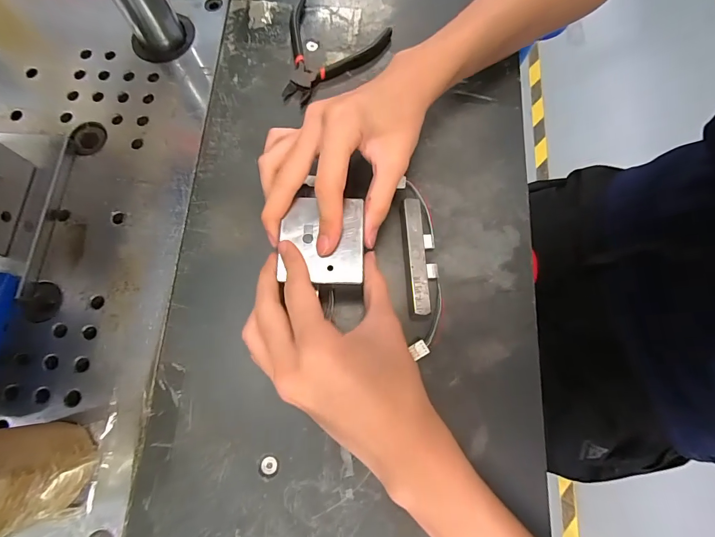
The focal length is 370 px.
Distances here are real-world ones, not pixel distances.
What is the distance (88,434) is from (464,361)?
0.284 metres

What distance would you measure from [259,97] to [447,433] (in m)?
0.327

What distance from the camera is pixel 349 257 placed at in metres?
0.267

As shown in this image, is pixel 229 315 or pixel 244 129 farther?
pixel 244 129

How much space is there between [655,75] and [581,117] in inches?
3.09

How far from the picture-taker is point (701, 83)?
412 millimetres

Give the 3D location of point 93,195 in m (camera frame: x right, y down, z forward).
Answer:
(-0.234, -0.064, 0.326)

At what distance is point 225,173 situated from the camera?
1.090ft

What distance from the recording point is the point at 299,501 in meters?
0.269

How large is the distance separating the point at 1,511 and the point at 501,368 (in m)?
0.325

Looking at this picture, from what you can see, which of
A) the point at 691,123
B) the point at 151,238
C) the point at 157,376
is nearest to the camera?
the point at 157,376

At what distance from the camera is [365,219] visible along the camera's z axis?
274 mm

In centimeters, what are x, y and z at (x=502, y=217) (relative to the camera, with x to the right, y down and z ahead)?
(12.6, -4.4, 32.8)

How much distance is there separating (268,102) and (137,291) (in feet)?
0.684

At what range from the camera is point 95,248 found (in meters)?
0.315

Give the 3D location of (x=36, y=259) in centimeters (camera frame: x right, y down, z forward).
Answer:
(-27.4, -0.8, 31.4)

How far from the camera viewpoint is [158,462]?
0.272m

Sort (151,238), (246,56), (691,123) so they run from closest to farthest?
(151,238) → (246,56) → (691,123)

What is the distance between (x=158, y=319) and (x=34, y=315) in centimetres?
10.5

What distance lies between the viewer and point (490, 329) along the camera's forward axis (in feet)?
1.003

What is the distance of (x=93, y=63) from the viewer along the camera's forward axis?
366 mm

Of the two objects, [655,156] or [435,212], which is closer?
[435,212]

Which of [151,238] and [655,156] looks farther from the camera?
[655,156]
